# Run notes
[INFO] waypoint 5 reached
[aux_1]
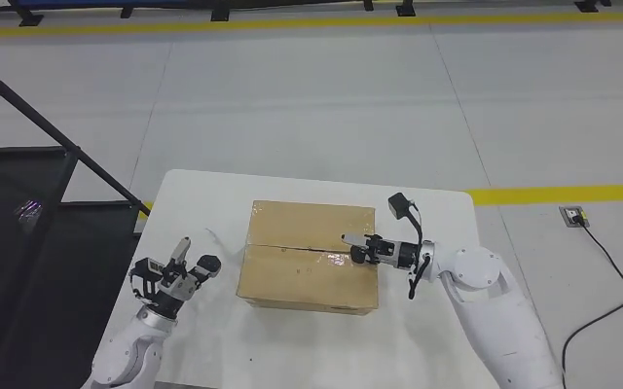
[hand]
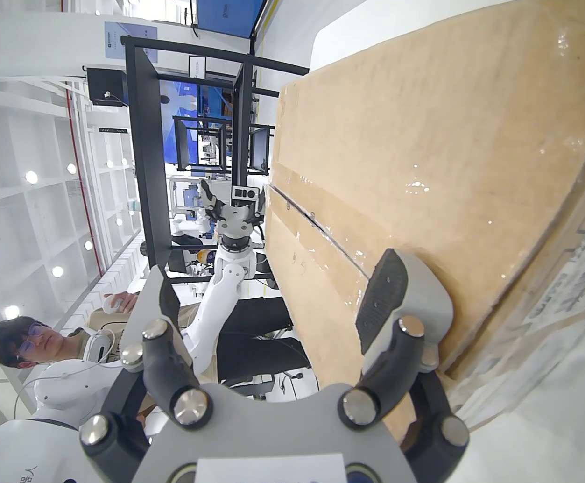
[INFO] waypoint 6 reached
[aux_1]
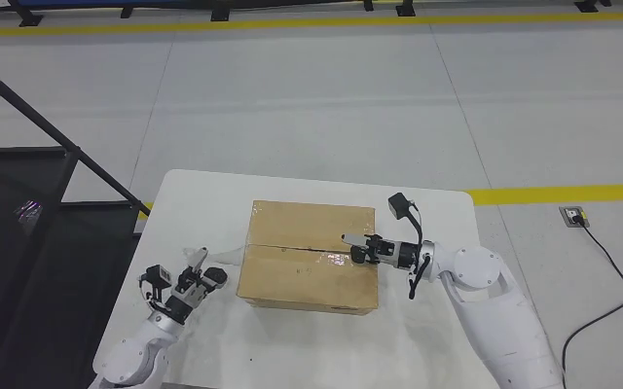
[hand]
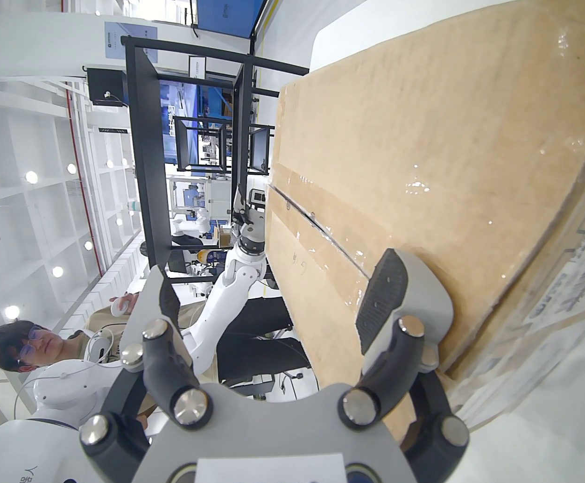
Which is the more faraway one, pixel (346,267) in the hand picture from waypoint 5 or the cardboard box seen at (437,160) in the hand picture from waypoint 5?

pixel (346,267) in the hand picture from waypoint 5

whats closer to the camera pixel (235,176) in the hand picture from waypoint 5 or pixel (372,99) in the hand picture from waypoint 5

pixel (372,99) in the hand picture from waypoint 5

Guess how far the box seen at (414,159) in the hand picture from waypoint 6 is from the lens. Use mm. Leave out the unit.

101

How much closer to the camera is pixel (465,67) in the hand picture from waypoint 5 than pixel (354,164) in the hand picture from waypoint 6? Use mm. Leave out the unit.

70

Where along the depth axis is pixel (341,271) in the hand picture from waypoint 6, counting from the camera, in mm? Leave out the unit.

162

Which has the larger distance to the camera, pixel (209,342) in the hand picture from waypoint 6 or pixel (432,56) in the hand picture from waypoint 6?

pixel (209,342) in the hand picture from waypoint 6

